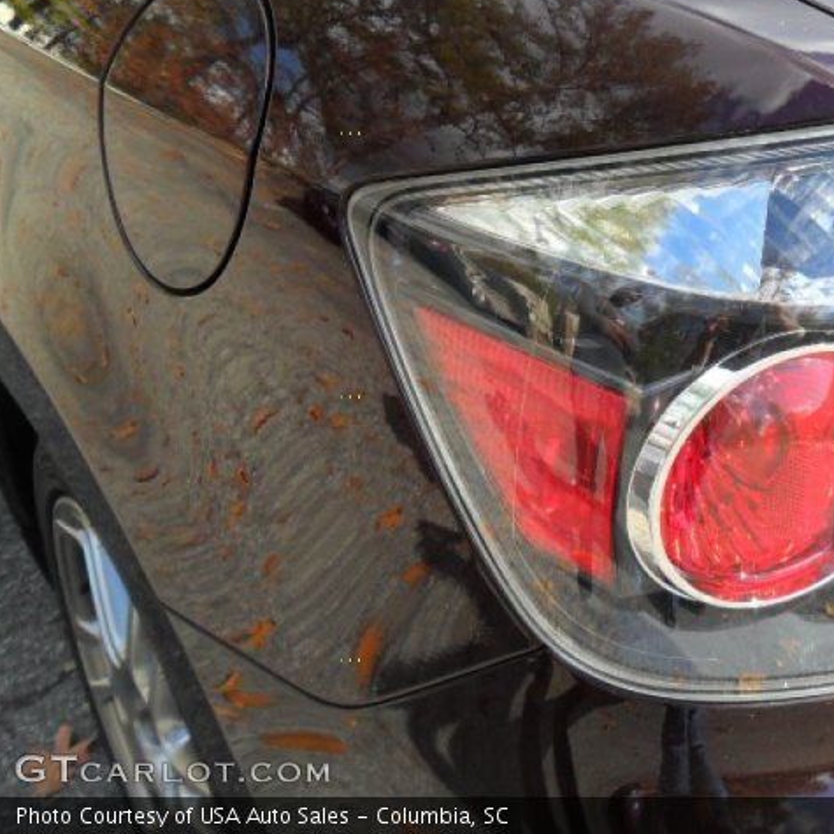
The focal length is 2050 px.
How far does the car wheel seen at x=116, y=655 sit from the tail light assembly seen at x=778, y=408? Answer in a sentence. The real-world distance between the tail light assembly seen at x=778, y=408 and the car wheel seen at x=116, y=655 is approximately 75.4 cm.
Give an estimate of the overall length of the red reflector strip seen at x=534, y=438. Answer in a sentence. The maximum extent of the red reflector strip seen at x=534, y=438 is roughly 14.3 cm.
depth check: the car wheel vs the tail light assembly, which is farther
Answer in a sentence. Between the tail light assembly and the car wheel, the one that lies farther from the camera is the car wheel.
